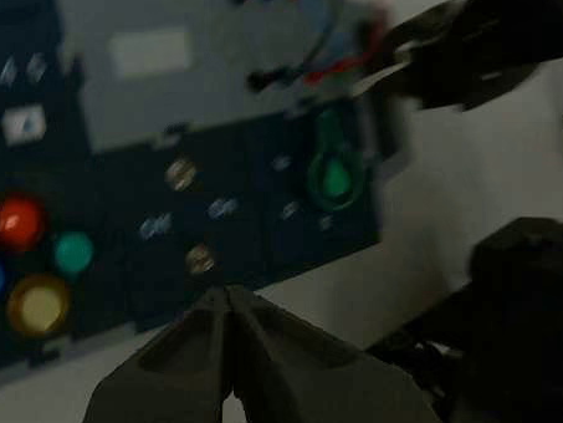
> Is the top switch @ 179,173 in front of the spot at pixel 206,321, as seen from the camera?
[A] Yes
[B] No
[B] No
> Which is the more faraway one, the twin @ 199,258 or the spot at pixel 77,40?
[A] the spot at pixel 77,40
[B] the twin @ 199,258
[B] the twin @ 199,258
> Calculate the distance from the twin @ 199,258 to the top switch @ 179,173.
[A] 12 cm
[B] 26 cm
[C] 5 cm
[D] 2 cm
[C] 5 cm
